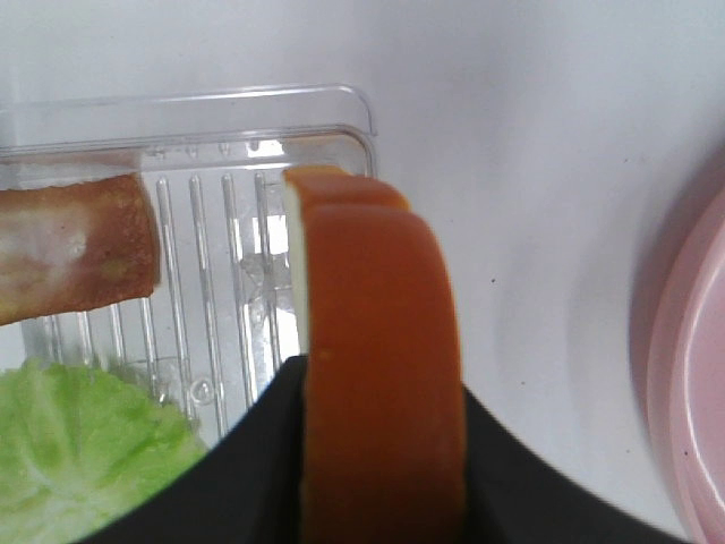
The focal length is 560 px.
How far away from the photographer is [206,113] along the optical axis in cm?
19.1

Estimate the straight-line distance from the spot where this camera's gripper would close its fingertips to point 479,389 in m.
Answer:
0.099

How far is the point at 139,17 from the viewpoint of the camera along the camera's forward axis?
7.36 inches

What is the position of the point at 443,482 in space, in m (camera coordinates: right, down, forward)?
(0.010, 0.029, 0.070)

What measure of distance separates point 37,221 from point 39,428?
68 millimetres

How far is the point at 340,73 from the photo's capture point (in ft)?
0.627

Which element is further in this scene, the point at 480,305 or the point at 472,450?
the point at 480,305

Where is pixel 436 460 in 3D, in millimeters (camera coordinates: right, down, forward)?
(10, 27, 70)

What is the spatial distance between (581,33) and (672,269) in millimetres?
89

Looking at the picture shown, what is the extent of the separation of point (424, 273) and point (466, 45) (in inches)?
5.40

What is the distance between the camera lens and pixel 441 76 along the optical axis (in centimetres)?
19.2

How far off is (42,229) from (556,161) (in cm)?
17.8

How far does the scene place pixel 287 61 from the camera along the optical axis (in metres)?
0.190

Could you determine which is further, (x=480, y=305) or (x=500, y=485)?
(x=480, y=305)

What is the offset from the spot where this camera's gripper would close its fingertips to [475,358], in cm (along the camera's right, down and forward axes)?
(4.2, 0.9, 8.4)

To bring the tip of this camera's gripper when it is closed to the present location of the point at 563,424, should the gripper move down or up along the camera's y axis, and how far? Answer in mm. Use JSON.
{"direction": "down", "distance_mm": 34}

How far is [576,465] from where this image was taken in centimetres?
21.1

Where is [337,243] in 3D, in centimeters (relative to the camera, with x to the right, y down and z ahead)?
(-0.3, -0.1, 7.9)

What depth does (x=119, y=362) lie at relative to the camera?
200 mm

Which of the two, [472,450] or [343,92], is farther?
[343,92]

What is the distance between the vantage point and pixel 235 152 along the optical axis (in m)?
0.192

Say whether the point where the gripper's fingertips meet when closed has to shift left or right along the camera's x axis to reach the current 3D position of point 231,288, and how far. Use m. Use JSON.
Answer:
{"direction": "left", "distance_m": 0.046}

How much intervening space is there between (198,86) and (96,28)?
0.123 feet

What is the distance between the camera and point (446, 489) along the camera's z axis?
7.0cm

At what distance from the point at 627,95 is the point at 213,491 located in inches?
7.33
